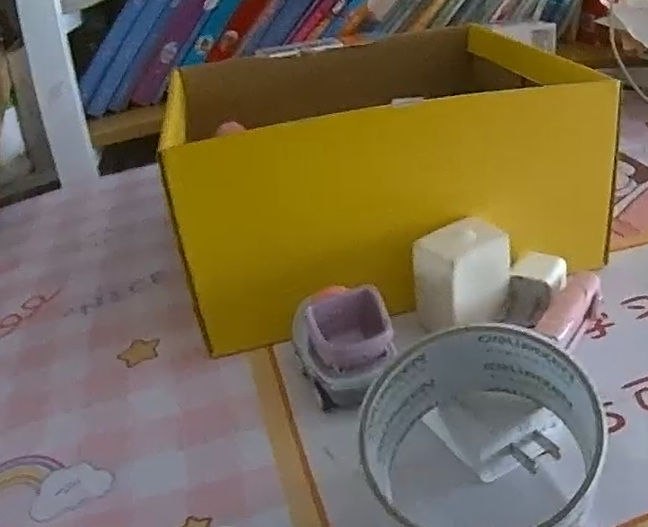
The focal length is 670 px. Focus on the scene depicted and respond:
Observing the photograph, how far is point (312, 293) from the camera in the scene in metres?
0.347

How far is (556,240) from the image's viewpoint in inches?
14.27

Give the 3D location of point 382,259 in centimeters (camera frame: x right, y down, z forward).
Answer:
(3.0, -0.2, 34.5)

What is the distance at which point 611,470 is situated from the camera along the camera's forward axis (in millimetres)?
245

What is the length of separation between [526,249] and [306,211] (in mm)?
126

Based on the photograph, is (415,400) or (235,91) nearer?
(415,400)

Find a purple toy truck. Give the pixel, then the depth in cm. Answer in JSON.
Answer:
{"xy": [344, 338], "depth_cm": 30.6}

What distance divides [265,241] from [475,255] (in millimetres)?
102

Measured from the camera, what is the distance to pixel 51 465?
11.80 inches

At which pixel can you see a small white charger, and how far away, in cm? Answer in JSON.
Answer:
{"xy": [536, 285], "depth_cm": 33.3}

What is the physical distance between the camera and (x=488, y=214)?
1.134 ft

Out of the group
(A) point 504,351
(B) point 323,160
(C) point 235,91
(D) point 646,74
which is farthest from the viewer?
(D) point 646,74

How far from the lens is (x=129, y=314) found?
16.18 inches

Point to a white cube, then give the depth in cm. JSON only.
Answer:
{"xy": [460, 273], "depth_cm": 31.4}

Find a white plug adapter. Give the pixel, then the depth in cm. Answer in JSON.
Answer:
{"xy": [497, 441], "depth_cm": 24.5}

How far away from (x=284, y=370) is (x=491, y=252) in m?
0.119

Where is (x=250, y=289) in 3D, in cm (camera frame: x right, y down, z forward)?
(-3.7, 1.3, 33.9)

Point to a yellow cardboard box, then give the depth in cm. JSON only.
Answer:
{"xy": [388, 202], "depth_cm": 33.1}

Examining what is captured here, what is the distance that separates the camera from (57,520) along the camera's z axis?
0.268 meters

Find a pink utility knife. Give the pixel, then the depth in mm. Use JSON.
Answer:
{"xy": [573, 309], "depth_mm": 308}

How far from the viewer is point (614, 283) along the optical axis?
1.199 feet

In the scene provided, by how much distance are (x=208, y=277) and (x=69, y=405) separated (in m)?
0.105

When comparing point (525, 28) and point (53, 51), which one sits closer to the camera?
point (53, 51)
